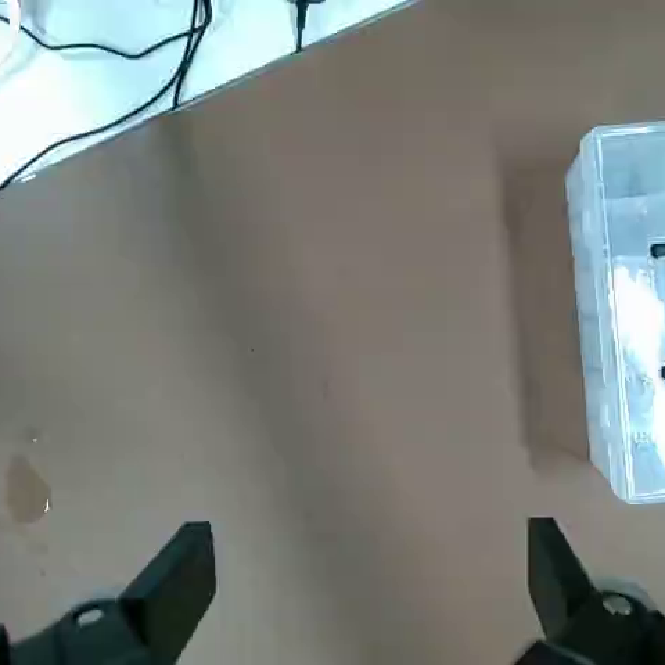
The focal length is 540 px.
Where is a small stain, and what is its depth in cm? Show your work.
Location: (29, 492)
Opposite edges: (28, 460), (28, 522)
Size in the image = 522 - 460 = 62 px
Actual size ≈ 7.7 cm
Distance from the camera = focal length × actual size / size in the image = 540 × 7.7 / 62 = 67.1 cm
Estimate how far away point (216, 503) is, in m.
0.640
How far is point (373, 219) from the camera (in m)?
0.624
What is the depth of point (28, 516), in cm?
65.2
